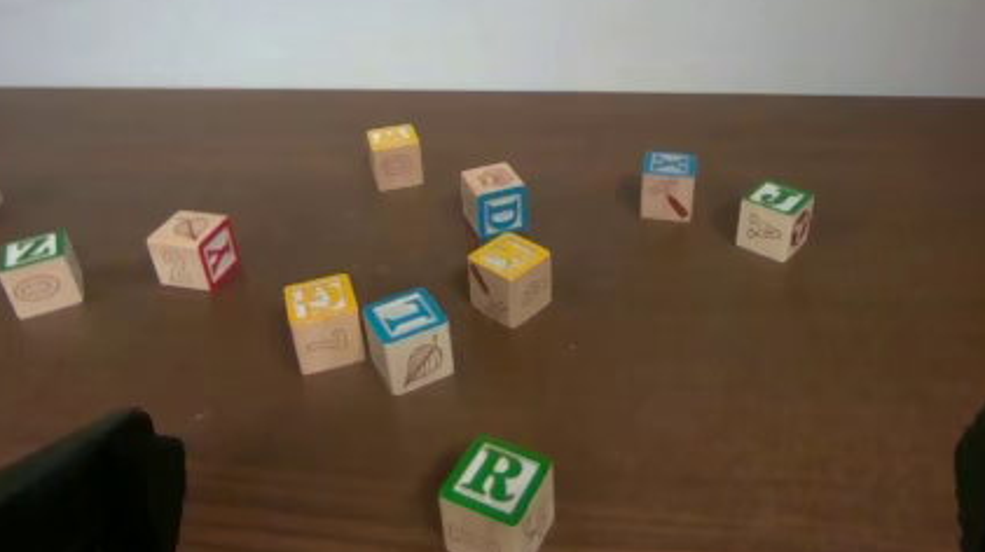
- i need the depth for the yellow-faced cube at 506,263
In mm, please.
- Around 367 millimetres
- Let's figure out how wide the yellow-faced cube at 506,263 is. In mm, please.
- Around 40 millimetres
